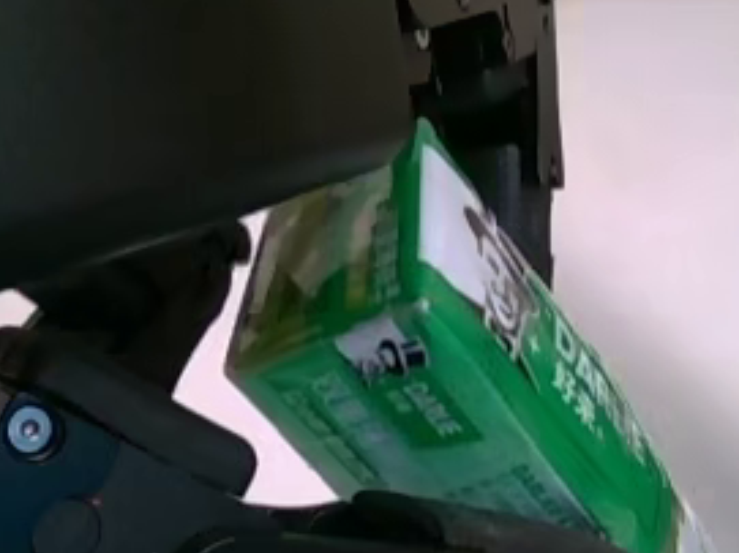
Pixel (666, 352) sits 46.6 centimetres from the camera.
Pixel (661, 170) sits 55.3 centimetres from the camera.
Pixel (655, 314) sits 48.2 centimetres from the camera.
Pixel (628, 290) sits 48.9 centimetres from the camera.
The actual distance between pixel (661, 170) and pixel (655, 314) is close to 10.2 centimetres.
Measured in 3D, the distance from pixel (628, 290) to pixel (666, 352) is 3.8 centimetres.
